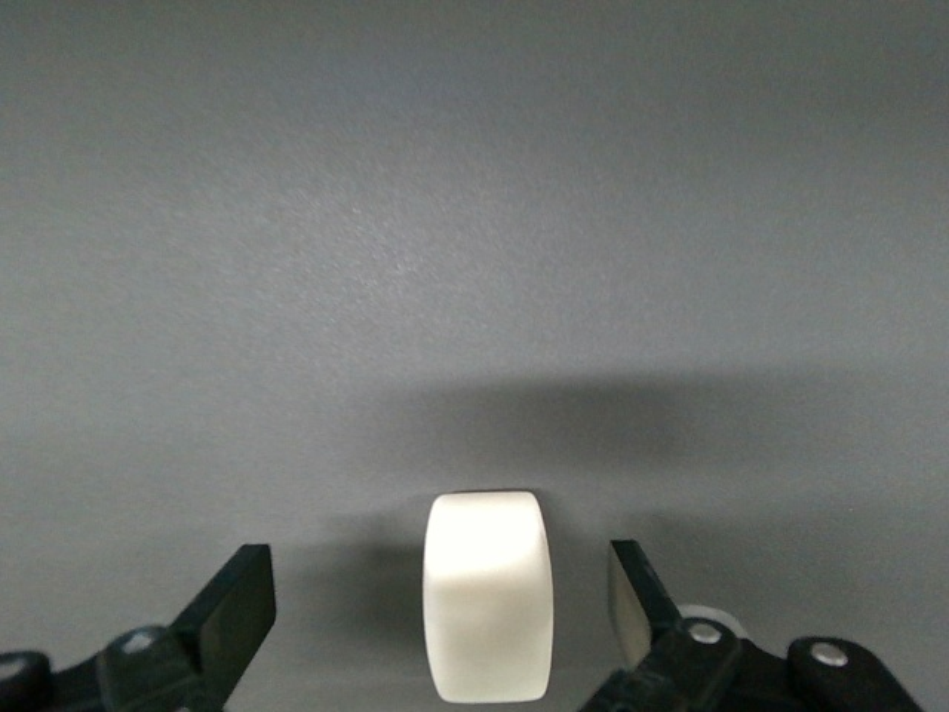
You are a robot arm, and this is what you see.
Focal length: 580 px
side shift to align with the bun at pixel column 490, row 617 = 13 millimetres right
